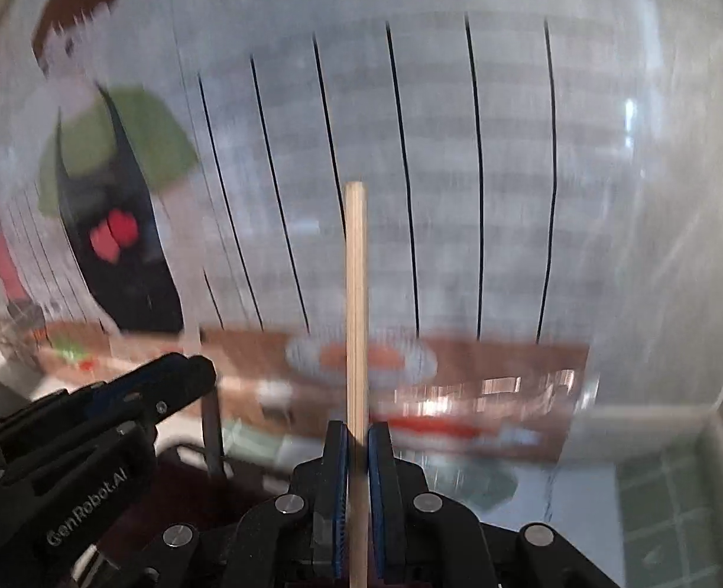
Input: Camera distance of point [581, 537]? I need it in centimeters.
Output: The camera is 18.2 cm from point [581, 537].
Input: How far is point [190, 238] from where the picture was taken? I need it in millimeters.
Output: 255 mm from the camera.
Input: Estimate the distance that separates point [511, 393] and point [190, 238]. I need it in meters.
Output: It comes to 0.263 m.
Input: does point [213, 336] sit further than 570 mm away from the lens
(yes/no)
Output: no
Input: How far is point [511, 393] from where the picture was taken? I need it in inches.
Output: Close to 9.3 in.
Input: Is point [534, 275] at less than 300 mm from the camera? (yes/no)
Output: yes
